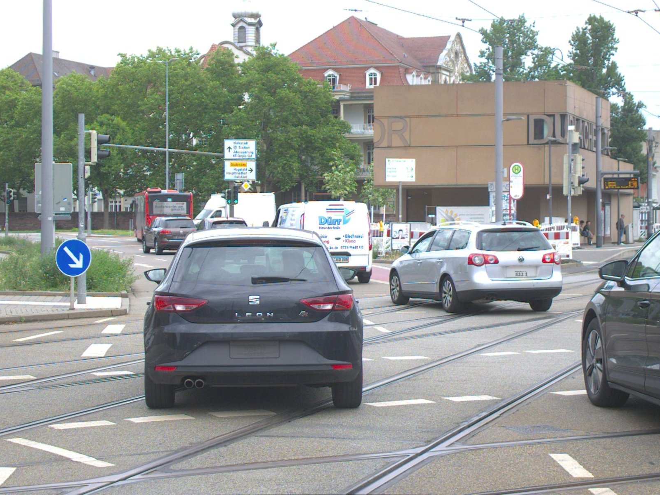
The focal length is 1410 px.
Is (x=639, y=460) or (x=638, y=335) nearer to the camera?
(x=639, y=460)

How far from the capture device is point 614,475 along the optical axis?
849cm

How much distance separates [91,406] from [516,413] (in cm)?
340

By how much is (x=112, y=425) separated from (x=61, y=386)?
271cm

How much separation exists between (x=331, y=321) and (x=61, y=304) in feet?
49.5

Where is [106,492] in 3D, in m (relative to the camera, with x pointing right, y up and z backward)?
(-1.26, -1.38, -8.00)

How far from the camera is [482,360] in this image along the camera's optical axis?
595 inches

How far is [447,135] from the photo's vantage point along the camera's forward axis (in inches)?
2573

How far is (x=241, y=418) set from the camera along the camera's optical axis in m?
10.7

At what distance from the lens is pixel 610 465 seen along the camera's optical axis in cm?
881

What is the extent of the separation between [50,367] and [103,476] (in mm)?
6078

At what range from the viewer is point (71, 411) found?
36.3ft

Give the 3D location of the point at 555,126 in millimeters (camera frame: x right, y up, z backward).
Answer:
(10160, 5453, -63856)

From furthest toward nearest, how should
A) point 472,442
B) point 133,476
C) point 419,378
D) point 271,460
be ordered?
point 419,378, point 472,442, point 271,460, point 133,476

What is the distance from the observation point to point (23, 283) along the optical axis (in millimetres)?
29717

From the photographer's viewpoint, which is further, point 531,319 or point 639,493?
point 531,319

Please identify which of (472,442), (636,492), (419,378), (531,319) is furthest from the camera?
(531,319)

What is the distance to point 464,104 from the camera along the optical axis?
65.0 metres

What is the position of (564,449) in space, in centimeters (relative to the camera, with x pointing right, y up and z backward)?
(156, -133, -941)

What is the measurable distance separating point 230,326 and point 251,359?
0.29m

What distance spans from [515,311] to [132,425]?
13.5 meters

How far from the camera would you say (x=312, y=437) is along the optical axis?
9.80m

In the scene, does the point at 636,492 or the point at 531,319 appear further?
the point at 531,319
